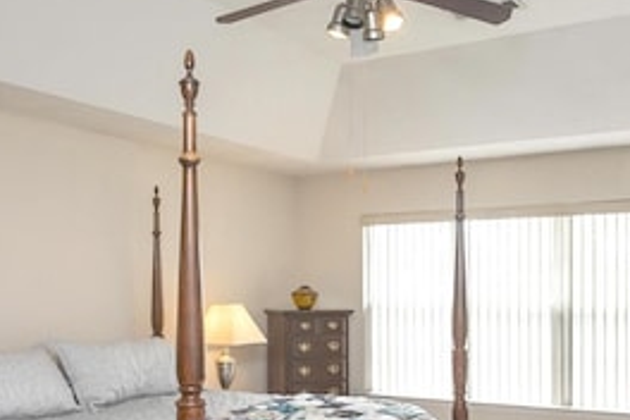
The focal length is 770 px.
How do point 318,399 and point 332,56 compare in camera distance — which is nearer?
point 318,399

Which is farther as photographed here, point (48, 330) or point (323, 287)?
point (323, 287)

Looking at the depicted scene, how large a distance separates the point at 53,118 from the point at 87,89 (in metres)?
0.58

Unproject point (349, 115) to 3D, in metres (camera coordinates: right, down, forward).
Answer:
(0.26, -0.65, 5.47)

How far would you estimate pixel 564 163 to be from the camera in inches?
211

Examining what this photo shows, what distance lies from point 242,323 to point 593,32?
2.88 meters

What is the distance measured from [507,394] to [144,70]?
3446mm

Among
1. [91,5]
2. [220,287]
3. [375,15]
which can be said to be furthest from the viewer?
[220,287]

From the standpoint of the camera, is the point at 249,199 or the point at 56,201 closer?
the point at 56,201

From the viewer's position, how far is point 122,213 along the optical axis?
4990mm

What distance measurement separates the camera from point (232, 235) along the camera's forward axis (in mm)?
5907

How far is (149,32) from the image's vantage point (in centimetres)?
400

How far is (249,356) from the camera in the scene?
5.93m

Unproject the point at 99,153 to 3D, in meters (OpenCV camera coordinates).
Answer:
(-1.32, -0.33, 4.86)

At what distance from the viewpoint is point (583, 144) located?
5.02 meters

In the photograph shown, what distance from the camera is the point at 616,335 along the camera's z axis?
5.15 meters

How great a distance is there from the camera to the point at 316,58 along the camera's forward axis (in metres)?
5.05

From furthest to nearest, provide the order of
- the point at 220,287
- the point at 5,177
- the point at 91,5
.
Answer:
the point at 220,287, the point at 5,177, the point at 91,5

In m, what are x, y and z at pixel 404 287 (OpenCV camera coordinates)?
(0.73, 0.63, 6.07)

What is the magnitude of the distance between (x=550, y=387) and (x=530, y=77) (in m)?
2.26

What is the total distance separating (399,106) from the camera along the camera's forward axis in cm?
523

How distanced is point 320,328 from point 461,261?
6.79 feet

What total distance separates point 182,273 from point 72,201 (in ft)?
8.56
